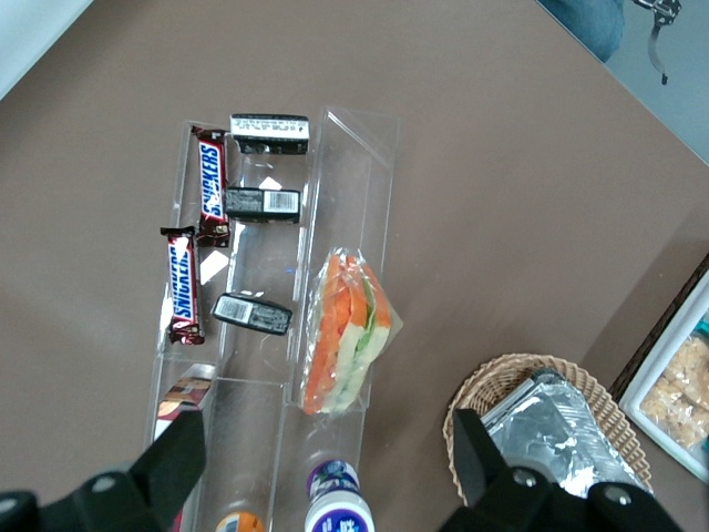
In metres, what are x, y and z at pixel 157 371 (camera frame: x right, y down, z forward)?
(-0.250, 0.130, 0.527)

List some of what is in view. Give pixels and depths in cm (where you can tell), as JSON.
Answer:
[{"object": "small black boxes", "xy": [253, 314], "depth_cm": 40.6}, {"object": "purple-lidded cup", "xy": [332, 488], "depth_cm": 35.2}, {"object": "sandwich", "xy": [349, 333], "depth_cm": 31.2}, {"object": "clear acrylic display stand", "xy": [332, 155]}]

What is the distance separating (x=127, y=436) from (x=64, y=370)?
111 mm

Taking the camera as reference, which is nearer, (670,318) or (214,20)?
(214,20)

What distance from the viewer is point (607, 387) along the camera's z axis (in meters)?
0.60

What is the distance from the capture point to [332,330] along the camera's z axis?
0.32 m

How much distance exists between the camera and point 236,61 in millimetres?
539

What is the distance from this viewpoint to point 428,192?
570mm

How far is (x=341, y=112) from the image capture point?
554 millimetres

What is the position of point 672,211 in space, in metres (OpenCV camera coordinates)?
(0.455, -0.081, 0.614)

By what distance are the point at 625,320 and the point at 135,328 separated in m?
0.66

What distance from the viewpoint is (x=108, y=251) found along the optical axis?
522 millimetres

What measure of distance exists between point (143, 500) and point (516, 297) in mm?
554

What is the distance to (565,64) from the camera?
1.946 feet

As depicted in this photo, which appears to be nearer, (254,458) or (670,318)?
(254,458)

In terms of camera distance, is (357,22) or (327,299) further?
(357,22)

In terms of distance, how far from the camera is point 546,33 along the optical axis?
59.0 centimetres

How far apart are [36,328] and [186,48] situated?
39.2 centimetres
